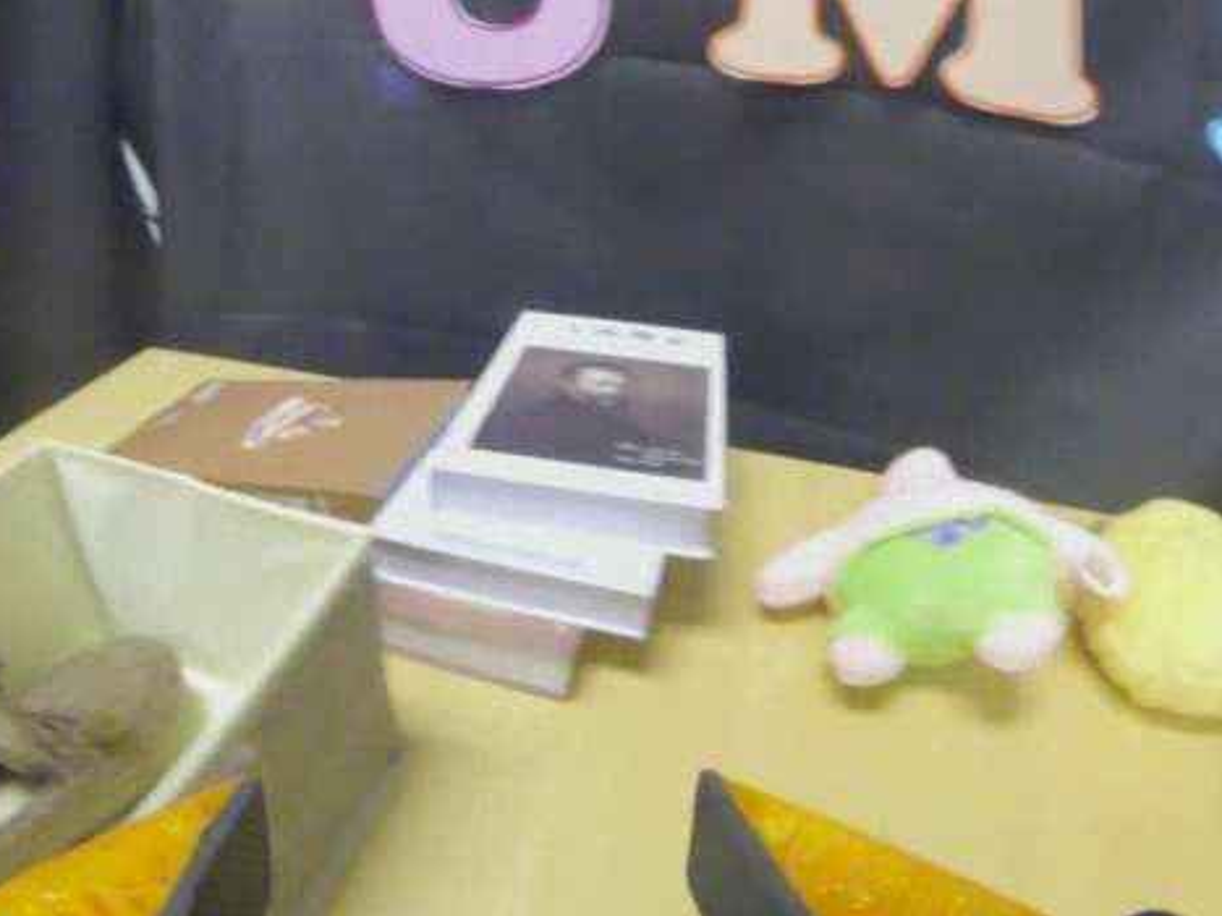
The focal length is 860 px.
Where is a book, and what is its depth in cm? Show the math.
Pixel: (582, 446)
Endpoints: (461, 403), (724, 449)
Apparent size = √((724 − 461)² + (449 − 403)²) = 267 px
Real size ≈ 17.0 cm
Distance = focal length × real size ÷ apparent size = 860 × 17.0 ÷ 267 = 54.8 cm
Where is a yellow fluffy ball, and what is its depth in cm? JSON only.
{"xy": [1197, 642], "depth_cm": 38.1}
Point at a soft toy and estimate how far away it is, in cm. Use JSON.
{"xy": [943, 563], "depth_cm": 43.0}
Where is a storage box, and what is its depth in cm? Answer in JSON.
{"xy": [82, 550], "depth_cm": 43.3}
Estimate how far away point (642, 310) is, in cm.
87.2
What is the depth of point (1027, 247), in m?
0.659
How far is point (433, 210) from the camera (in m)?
0.910
